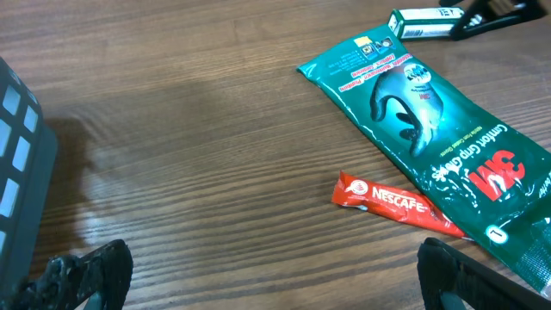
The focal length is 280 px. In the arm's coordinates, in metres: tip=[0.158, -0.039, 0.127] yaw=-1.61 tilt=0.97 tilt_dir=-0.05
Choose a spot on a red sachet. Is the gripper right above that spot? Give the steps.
Red sachet: pixel (385, 201)
Where the gripper would land: (270, 286)
Error right in the image ≈ 0.098 m
Error up in the image ≈ 0.069 m
Image right, in the arm's axes = (cos(yaw), sin(yaw)) = (cos(-1.61), sin(-1.61)) = (-0.039, -0.999)
Image up, in the arm's axes = (-sin(yaw), cos(yaw)) = (0.999, -0.039)
Move = error right * image right + error up * image up = 0.098 * (-0.039, -0.999) + 0.069 * (0.999, -0.039) = (0.065, -0.101) m
Target = tip + move = (0.158, -0.039) + (0.065, -0.101) = (0.223, -0.140) m
Length of the move = sqrt(0.065^2 + (-0.101)^2) = 0.120 m
Lined up (within 0.02 m)? 0.120 >= 0.02, so no
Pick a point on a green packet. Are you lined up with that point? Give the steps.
Green packet: pixel (473, 164)
Where the gripper would land: (270, 286)
Error right in the image ≈ 0.190 m
Error up in the image ≈ 0.107 m
Image right, in the arm's axes = (cos(yaw), sin(yaw)) = (cos(-1.61), sin(-1.61)) = (-0.039, -0.999)
Image up, in the arm's axes = (-sin(yaw), cos(yaw)) = (0.999, -0.039)
Move = error right * image right + error up * image up = 0.190 * (-0.039, -0.999) + 0.107 * (0.999, -0.039) = (0.099, -0.194) m
Target = tip + move = (0.158, -0.039) + (0.099, -0.194) = (0.257, -0.233) m
Length of the move = sqrt(0.099^2 + (-0.194)^2) = 0.218 m
Lined up (within 0.02 m)? 0.218 >= 0.02, so no
